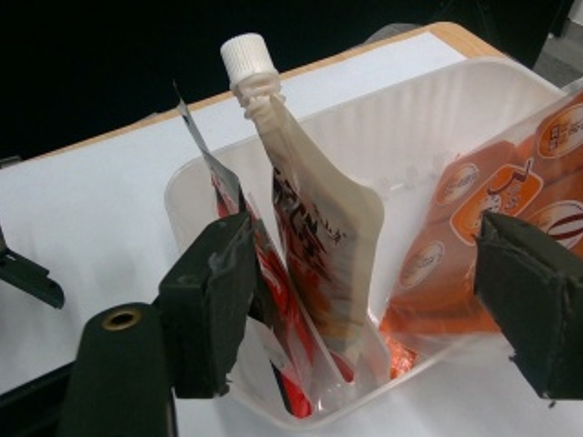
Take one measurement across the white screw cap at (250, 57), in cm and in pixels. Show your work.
Physical span ≈ 1.5 cm
Opposite edges: (227, 65), (266, 52)
Span in pixels = √((266 - 227)² + (65 - 52)²) = 41 px
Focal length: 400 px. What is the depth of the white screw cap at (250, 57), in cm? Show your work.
Depth = focal length × physical span / span in pixels = 400 × 1.5 / 41 = 14.6 cm
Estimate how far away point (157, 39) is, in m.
0.957
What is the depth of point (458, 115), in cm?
29.2
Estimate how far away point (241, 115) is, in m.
0.386
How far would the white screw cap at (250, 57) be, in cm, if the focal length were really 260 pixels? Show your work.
Depth = focal length × physical span / span in pixels = 260 × 1.5 / 41 = 9.5 cm
